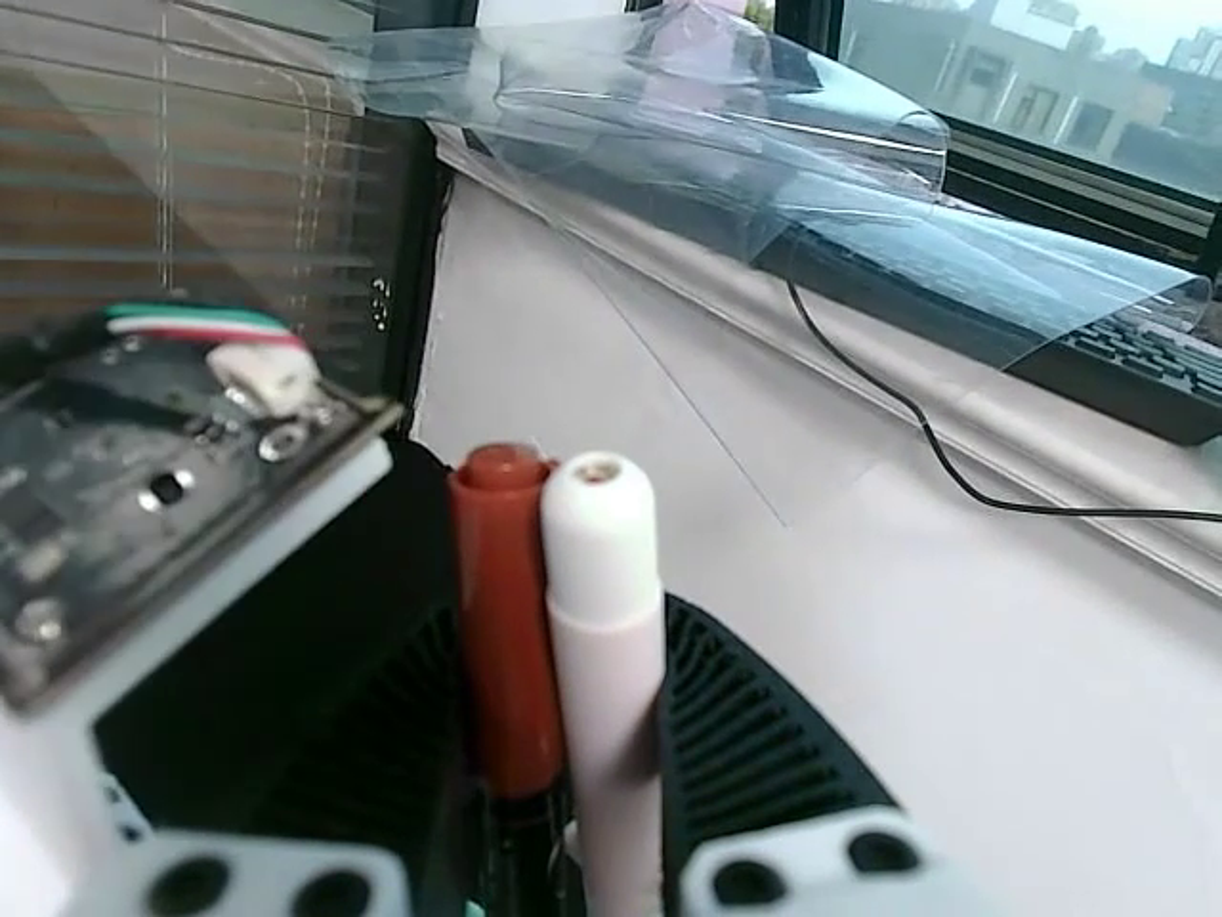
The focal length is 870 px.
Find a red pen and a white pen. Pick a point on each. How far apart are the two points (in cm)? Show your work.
Red pen: pixel (506, 633), depth ≈ 10.5 cm
White pen: pixel (608, 652), depth ≈ 10.3 cm
Gap in the image plane ≈ 1.2 cm
Depth gap = 10.5 - 10.3 = 0.2 cm
Straight-line distance = √(gap in the image plane² + depth gap²) = √(1.2² + 0.2²) = 1.2 cm
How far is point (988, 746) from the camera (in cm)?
45.0
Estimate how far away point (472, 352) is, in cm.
70.8
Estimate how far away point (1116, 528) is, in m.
0.384
